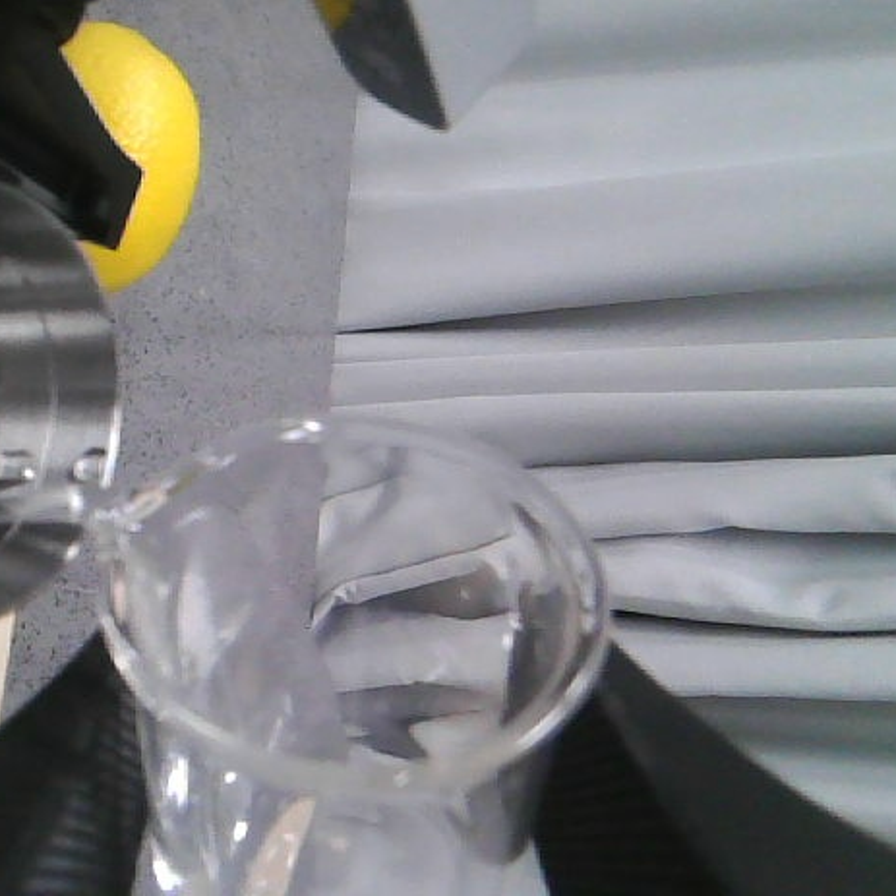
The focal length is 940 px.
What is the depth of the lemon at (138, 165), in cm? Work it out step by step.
True span ≈ 7.1 cm
Edge pixels: (125, 28), (149, 270)
Span in the image = sqrt((149 - 125)^2 + (270 - 28)^2) = 243 px
Depth = focal length * true span / span in the image = 940 * 7.1 / 243 = 27.5 cm
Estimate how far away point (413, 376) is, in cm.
63.7
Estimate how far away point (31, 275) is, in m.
0.11
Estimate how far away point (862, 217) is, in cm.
57.5
